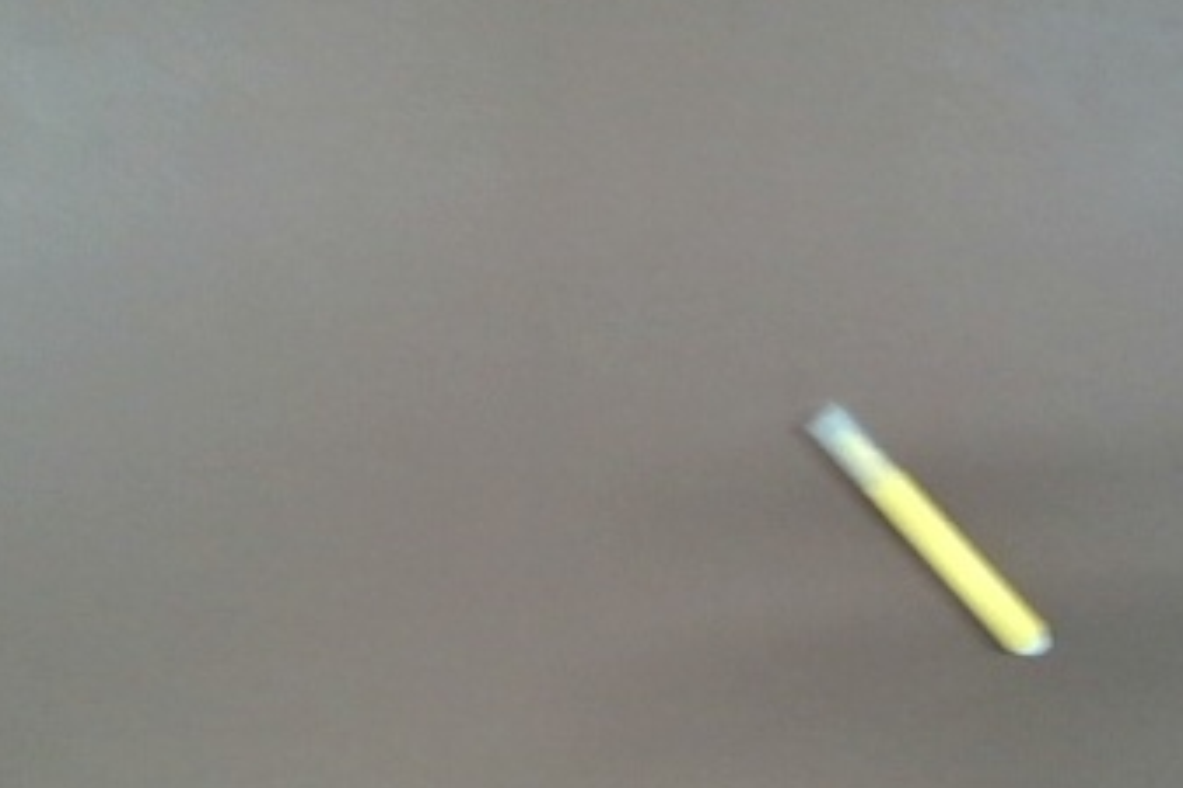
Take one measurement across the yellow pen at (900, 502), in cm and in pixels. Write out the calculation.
Actual size ≈ 13.6 cm
Edges: (817, 410), (1039, 654)
Size in pixels = √((1039 − 817)² + (654 − 410)²) = 330 px
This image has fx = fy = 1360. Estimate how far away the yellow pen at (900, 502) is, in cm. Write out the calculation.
Distance from the camera = focal length × actual size / size in pixels = 1360 × 13.6 / 330 = 56.0 cm
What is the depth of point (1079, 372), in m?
0.540
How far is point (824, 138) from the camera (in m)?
0.514
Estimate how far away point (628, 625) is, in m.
0.531
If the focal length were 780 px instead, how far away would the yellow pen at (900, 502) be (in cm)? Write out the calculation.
Distance from the camera = focal length × actual size / size in pixels = 780 × 13.6 / 330 = 32.1 cm
